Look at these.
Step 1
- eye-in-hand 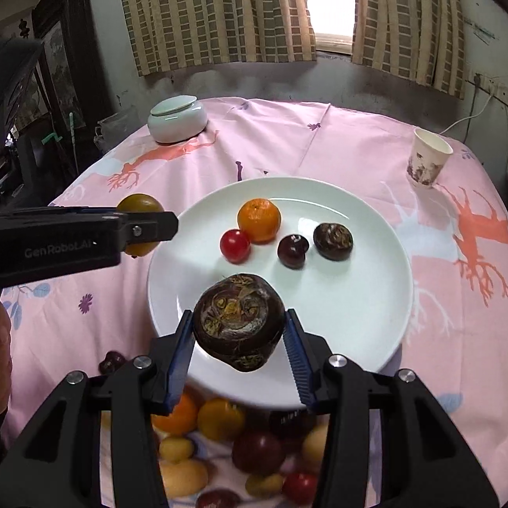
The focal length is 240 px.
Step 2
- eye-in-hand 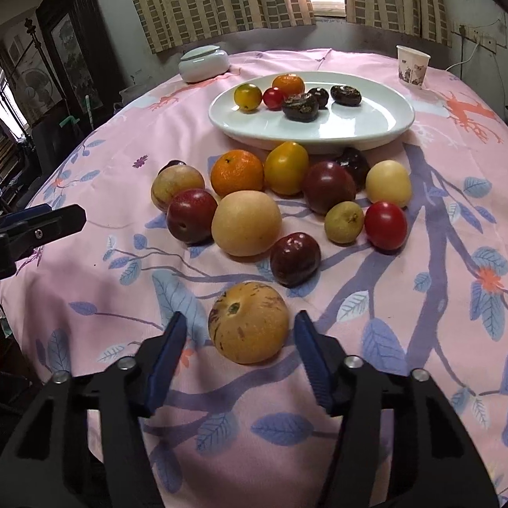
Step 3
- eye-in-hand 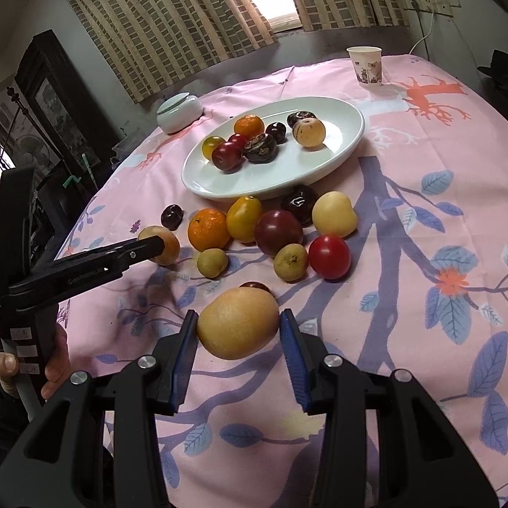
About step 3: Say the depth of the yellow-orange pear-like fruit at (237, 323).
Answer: ~10.3 centimetres
